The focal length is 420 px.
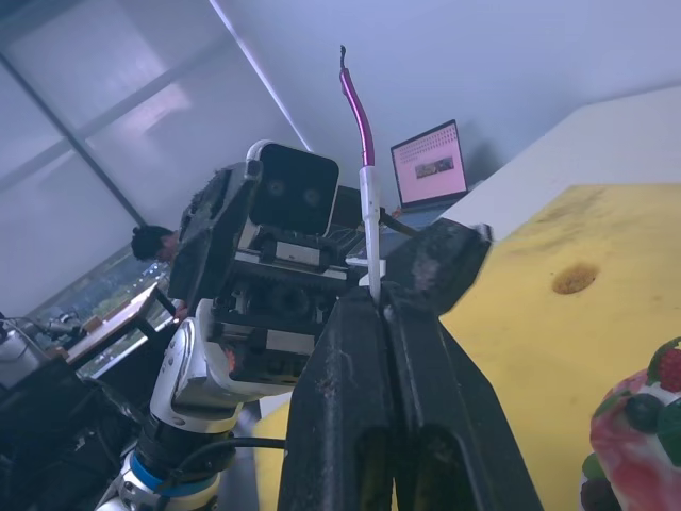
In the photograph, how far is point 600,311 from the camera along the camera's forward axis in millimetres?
330

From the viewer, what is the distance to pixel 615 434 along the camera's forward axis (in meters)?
0.16

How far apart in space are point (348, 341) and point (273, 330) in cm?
9.1

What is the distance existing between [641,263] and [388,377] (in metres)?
0.38

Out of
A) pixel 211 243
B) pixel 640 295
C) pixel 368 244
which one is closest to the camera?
pixel 368 244

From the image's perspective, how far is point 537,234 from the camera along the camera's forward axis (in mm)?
489

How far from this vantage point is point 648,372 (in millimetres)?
162

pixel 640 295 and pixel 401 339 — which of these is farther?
pixel 640 295

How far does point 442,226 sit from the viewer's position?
14.0 centimetres

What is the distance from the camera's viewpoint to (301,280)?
16.6 centimetres

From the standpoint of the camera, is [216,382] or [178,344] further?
[178,344]

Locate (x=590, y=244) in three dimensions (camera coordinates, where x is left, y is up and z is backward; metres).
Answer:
(-0.248, 0.008, -0.413)

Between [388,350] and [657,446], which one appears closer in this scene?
[388,350]

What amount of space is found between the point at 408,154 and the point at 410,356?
4.266 ft

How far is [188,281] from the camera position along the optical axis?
15.2 centimetres

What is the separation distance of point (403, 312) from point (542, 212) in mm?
518

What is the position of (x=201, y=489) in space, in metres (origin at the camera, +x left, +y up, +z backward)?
(0.095, -0.161, -0.281)

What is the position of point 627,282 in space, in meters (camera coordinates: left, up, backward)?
(-0.235, -0.025, -0.340)

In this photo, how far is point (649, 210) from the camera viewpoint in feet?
1.33

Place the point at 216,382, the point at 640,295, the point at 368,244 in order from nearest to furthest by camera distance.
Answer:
the point at 368,244 → the point at 216,382 → the point at 640,295

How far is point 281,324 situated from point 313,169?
78mm

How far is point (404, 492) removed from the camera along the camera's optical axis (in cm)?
6.2

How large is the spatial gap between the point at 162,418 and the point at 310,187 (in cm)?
17.7
